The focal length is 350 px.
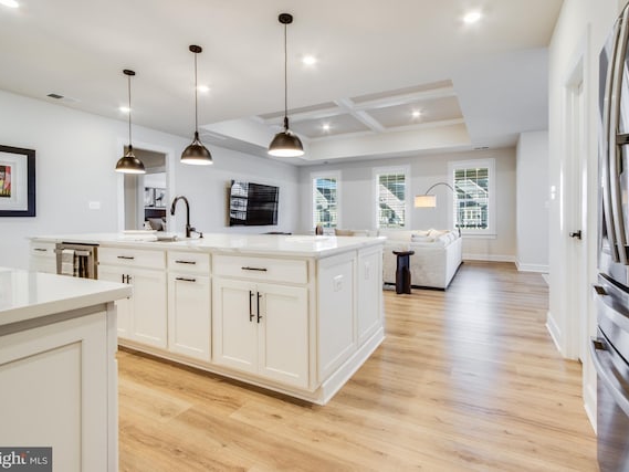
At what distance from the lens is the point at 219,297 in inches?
90.1

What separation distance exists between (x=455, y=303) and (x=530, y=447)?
8.97ft

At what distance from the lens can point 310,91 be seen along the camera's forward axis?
4311 millimetres

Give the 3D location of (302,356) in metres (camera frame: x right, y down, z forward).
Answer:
(-0.07, 0.69, 2.00)

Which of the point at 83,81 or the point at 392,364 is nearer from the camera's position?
the point at 392,364

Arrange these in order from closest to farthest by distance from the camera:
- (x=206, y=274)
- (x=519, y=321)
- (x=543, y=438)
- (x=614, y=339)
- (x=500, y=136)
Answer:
1. (x=614, y=339)
2. (x=543, y=438)
3. (x=206, y=274)
4. (x=519, y=321)
5. (x=500, y=136)

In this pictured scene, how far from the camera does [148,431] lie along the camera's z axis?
5.99 feet

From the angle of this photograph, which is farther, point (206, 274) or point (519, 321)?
point (519, 321)

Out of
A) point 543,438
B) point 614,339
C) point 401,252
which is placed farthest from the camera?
point 401,252

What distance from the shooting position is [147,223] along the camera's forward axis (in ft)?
25.9

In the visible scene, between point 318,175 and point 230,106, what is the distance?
17.0ft

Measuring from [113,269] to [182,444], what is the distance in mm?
1677

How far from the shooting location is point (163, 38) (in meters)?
3.07

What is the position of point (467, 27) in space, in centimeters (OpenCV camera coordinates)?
(127, -173, 283)

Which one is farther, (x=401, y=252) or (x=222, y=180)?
(x=222, y=180)

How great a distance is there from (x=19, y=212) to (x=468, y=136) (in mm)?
7442

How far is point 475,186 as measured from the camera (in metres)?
8.12

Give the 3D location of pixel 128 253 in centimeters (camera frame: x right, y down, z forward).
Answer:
(-143, 14, 276)

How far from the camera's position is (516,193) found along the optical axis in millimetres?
7198

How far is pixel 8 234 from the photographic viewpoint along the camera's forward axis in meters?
4.31

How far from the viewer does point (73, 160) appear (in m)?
4.88

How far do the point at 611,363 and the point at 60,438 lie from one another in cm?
161

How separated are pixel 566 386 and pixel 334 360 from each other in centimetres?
148
